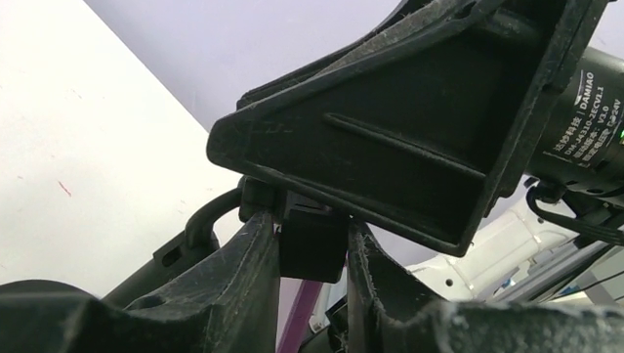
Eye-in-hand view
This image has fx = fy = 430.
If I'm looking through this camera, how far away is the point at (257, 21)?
Roughly 63.9 centimeters from the viewpoint.
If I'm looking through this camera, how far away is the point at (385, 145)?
Roughly 12.5 centimeters from the viewpoint.
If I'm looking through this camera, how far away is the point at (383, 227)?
Roughly 12.6 centimeters from the viewpoint.
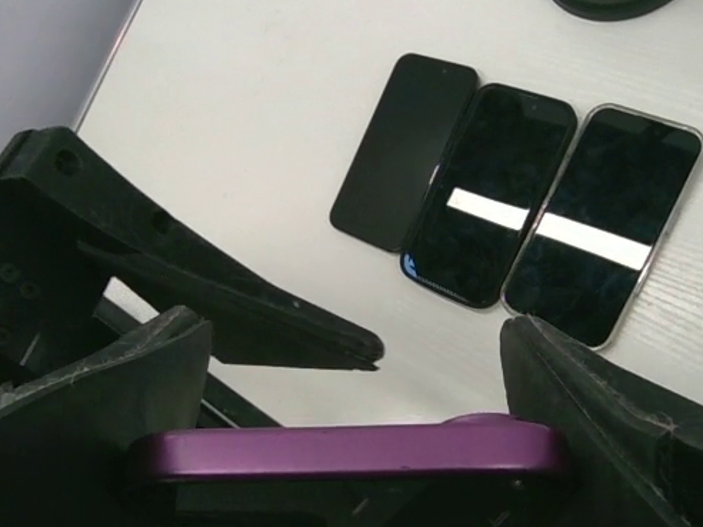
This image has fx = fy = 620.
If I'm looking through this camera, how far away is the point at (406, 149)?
Roughly 45.7 centimeters from the viewpoint.
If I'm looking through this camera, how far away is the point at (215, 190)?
Roughly 54.5 centimeters from the viewpoint.
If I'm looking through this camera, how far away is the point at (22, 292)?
Roughly 17.7 centimeters from the viewpoint.
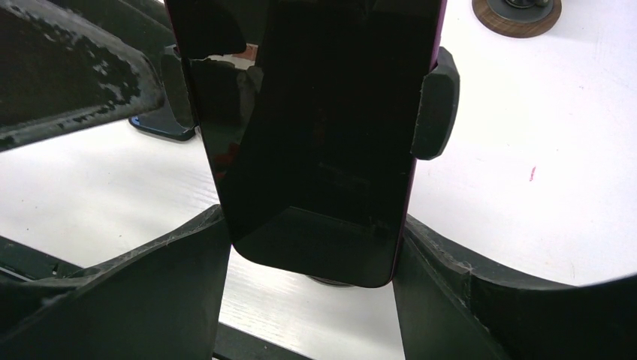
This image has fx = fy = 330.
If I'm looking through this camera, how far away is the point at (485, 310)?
Roughly 6.6 centimeters from the viewpoint.
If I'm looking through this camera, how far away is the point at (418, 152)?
Roughly 9.1 centimeters from the viewpoint.
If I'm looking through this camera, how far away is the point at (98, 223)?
Roughly 31.3 centimeters from the viewpoint.
